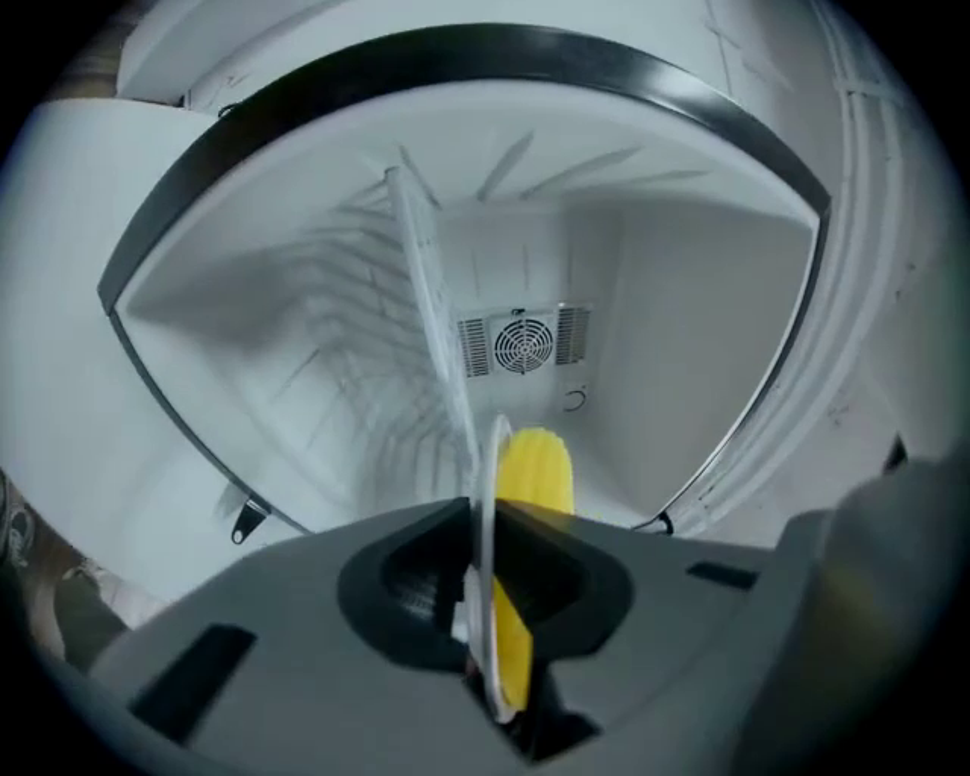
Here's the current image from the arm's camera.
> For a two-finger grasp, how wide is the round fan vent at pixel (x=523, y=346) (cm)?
Something like 8.0 centimetres.
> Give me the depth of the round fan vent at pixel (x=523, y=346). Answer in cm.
29.9 centimetres, roughly.
